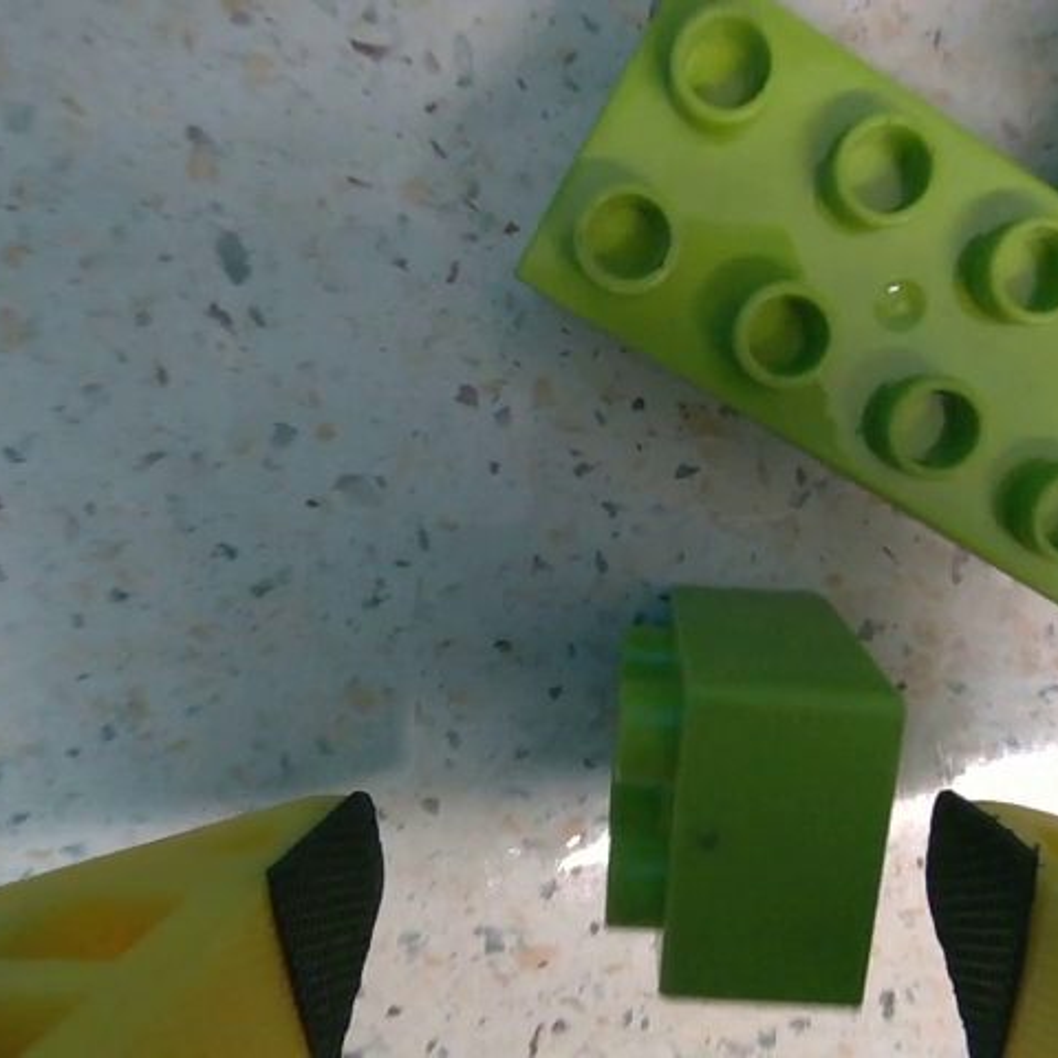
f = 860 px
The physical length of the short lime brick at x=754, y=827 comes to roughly 1.6 inches.
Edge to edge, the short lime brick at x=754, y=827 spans 1.0 inches.
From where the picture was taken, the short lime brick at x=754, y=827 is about 2.9 inches away.
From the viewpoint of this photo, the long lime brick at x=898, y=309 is 3.0 inches away.
